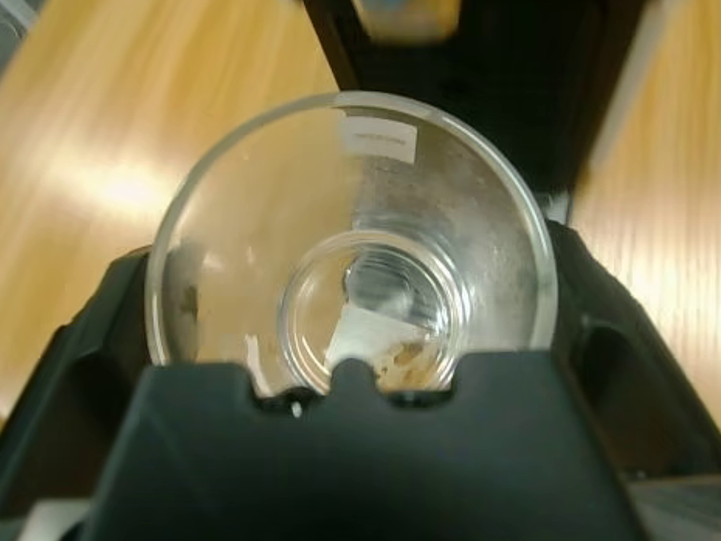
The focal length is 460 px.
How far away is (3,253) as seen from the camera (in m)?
0.283

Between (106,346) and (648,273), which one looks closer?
(106,346)

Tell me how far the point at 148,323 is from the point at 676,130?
228 mm

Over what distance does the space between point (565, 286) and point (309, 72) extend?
0.228 meters

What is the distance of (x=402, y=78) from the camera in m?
0.142

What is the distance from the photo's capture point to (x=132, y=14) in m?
0.330

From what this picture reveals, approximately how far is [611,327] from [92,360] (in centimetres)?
8.9

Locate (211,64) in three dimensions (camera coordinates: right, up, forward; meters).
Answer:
(-0.096, 0.133, 0.293)

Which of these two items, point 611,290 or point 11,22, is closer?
point 611,290

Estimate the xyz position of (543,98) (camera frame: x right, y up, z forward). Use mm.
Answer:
(55, 51, 138)

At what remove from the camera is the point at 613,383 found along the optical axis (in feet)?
0.274

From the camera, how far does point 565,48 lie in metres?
0.118

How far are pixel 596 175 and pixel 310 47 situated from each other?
178mm

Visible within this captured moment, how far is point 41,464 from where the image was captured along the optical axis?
0.066 metres

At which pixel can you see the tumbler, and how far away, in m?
[354,251], 0.122 m

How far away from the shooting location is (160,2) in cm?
32.6

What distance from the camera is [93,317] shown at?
0.084 metres

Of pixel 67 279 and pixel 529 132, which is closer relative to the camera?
pixel 529 132
